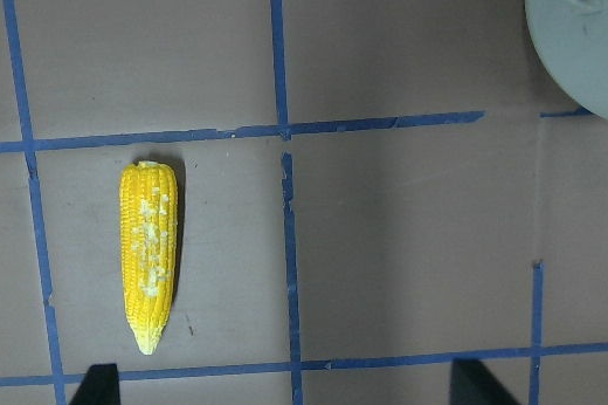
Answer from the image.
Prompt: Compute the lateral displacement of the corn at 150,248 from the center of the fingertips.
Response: 0.092 metres left or so.

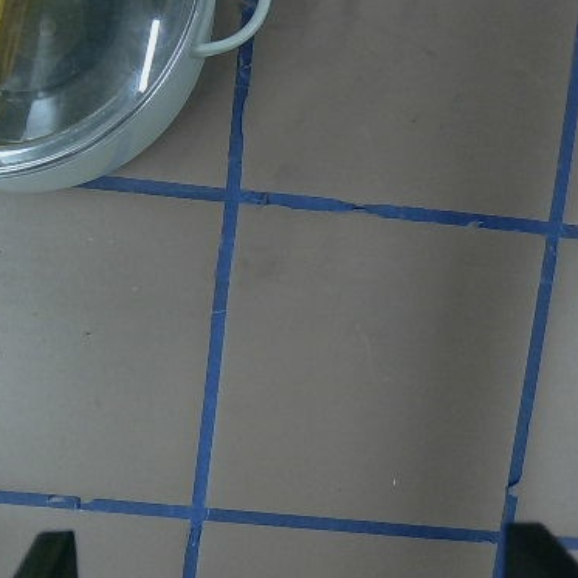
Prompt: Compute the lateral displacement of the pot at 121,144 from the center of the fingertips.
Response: 0.076 metres left or so.

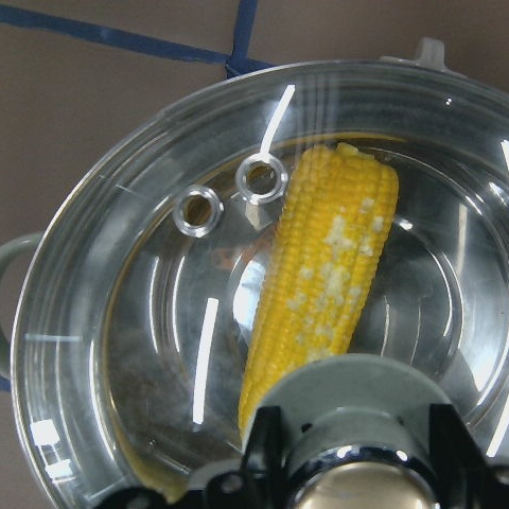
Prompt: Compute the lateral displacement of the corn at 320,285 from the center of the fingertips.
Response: 0.011 metres left or so.

